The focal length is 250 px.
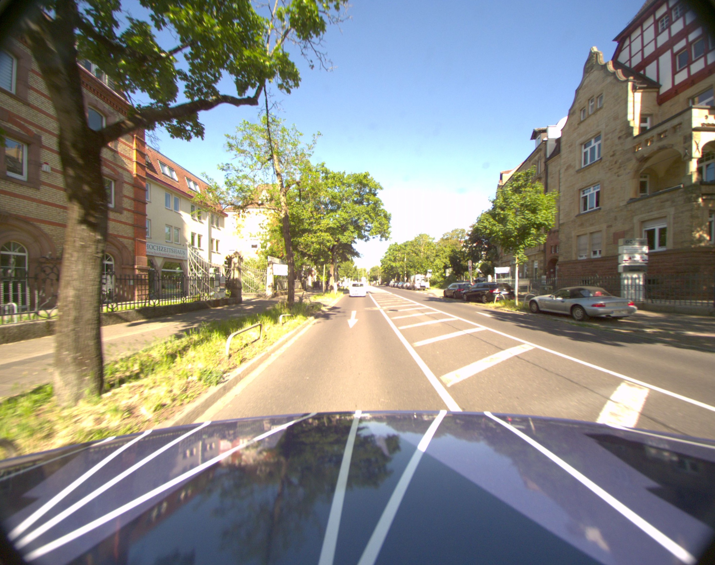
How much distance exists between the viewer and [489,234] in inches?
561

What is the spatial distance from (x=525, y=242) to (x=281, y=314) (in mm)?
13052

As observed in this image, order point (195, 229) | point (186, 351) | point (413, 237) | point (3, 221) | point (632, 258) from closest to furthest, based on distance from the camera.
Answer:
point (186, 351), point (3, 221), point (632, 258), point (195, 229), point (413, 237)

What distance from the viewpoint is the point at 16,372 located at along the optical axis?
12.9 ft

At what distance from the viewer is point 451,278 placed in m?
49.1

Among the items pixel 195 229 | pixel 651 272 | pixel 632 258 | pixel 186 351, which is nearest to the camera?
pixel 186 351

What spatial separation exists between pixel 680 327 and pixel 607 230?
37.2ft

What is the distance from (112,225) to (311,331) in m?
12.9

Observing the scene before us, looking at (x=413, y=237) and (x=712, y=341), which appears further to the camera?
(x=413, y=237)

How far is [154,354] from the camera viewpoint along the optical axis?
447 centimetres

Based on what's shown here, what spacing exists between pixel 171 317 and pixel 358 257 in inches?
759

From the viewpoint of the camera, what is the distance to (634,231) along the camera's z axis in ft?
51.4

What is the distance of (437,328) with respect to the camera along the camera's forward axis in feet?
30.3

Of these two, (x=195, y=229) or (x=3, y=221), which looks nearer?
(x=3, y=221)

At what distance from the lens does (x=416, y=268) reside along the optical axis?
49060 millimetres

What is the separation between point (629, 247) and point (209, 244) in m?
35.7

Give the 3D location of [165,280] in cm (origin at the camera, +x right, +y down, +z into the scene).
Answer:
(-696, -17, 904)

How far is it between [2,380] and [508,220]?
53.6ft

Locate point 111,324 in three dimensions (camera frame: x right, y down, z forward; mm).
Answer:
(-6891, 1084, 6990)

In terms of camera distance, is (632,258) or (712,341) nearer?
(712,341)

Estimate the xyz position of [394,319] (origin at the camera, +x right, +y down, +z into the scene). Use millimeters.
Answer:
(1651, 1586, 11566)

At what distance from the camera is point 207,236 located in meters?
29.0

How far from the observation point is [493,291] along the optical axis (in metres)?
16.9
